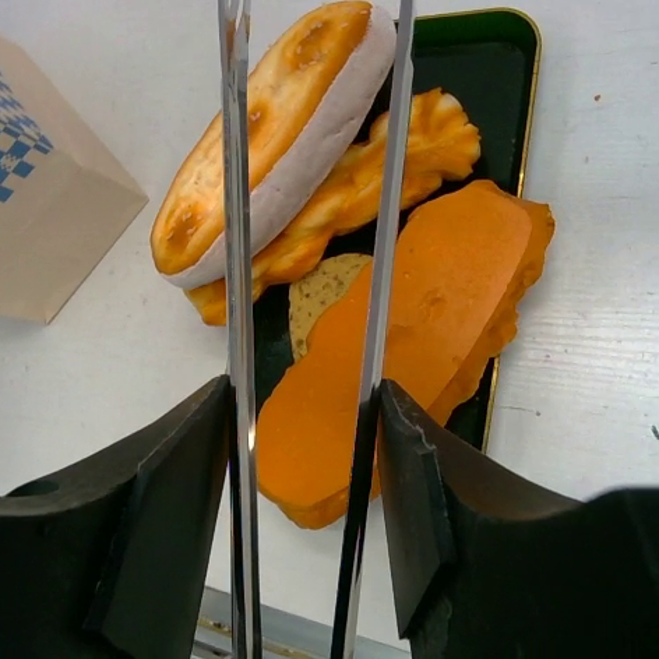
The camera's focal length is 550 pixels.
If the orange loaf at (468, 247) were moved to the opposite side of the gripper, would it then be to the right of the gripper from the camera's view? no
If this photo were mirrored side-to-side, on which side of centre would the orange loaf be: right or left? left
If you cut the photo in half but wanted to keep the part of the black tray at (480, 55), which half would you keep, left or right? right
